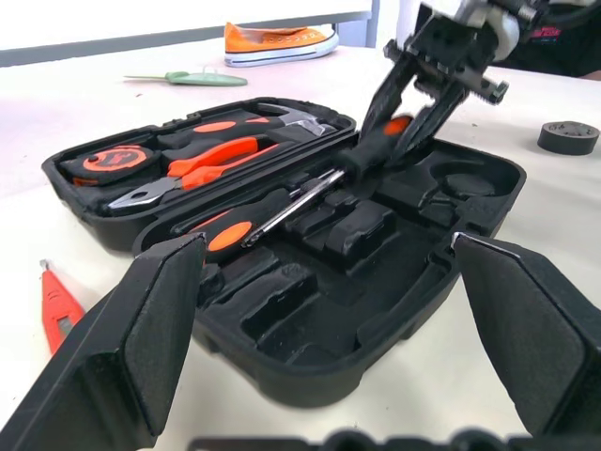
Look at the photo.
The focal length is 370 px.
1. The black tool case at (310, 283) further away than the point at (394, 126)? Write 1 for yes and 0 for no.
0
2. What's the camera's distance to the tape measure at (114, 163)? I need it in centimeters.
Roughly 26.6 centimeters.
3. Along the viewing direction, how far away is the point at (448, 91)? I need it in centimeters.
Roughly 25.8 centimeters.
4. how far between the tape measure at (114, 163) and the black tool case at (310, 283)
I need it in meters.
Roughly 0.179 meters.
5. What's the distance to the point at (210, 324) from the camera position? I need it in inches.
Roughly 5.6 inches.
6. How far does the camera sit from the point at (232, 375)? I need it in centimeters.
Roughly 14.9 centimeters.
